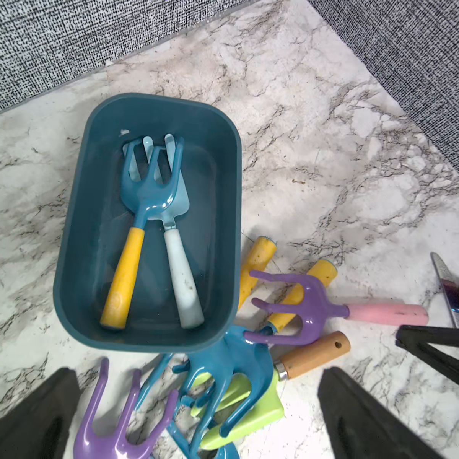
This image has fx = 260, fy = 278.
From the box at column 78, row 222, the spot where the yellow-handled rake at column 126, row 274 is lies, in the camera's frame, 0.042 meters right, 0.047 meters down and 0.011 meters forward.
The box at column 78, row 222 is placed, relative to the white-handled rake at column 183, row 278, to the left in this shot.
